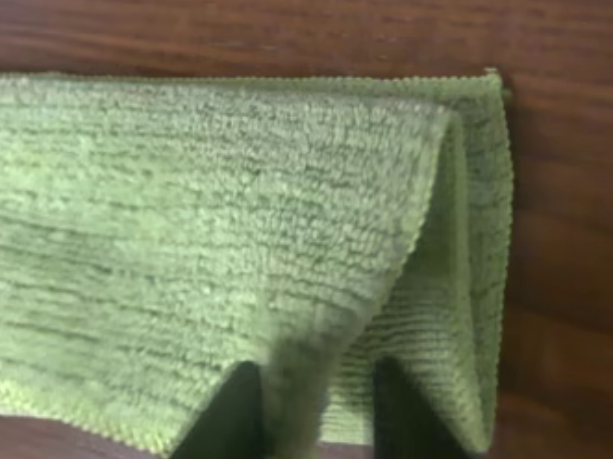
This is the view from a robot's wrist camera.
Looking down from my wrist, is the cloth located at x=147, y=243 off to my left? Yes
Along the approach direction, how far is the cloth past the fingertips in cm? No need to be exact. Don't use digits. Seven centimetres
